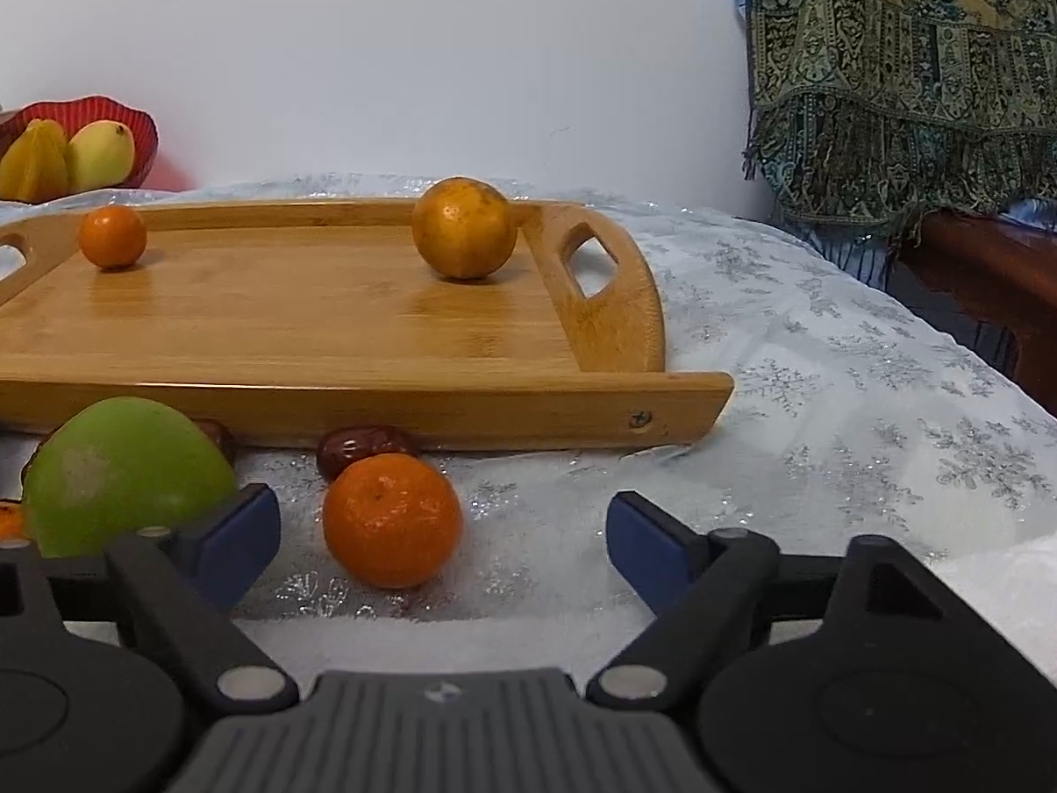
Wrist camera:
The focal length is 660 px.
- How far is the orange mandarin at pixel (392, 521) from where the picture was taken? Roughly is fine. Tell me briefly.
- It's roughly 153 millimetres from the lens.
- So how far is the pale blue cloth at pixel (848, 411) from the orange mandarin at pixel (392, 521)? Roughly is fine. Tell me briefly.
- Somewhere around 197 millimetres.
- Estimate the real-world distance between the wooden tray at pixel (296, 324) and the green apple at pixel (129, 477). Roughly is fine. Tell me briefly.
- Looks like 158 millimetres.
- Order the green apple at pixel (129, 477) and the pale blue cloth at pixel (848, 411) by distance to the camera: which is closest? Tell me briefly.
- The green apple is closer.
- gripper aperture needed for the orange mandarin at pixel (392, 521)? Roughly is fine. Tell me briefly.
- 36 millimetres
